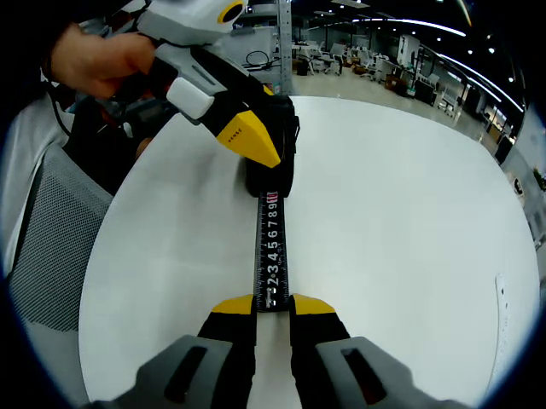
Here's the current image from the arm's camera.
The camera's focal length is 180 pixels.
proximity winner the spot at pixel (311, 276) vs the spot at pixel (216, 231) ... The spot at pixel (311, 276).
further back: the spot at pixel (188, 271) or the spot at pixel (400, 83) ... The spot at pixel (400, 83).
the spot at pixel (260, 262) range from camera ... 12.8 cm.
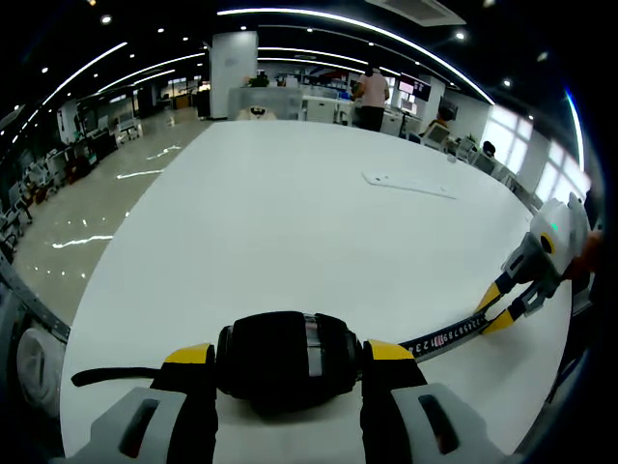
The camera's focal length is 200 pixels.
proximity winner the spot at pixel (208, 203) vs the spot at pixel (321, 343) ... The spot at pixel (321, 343).
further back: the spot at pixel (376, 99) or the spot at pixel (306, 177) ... The spot at pixel (376, 99).
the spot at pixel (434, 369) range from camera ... 14.1 cm.
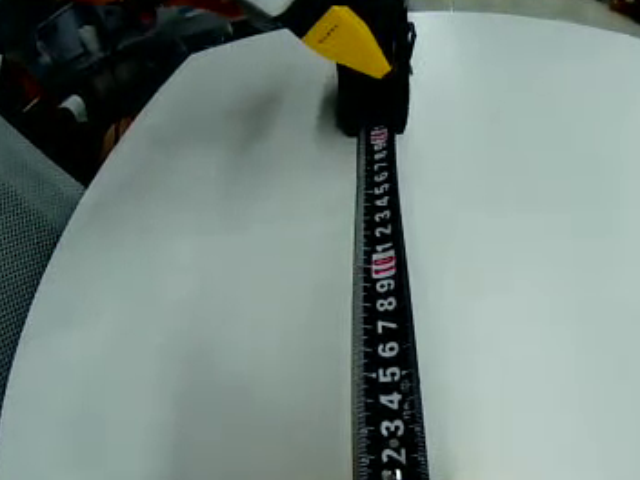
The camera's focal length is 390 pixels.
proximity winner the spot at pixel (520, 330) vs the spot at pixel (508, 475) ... The spot at pixel (508, 475).
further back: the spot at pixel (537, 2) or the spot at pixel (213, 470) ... The spot at pixel (537, 2).
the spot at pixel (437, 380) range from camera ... 13.7 cm.
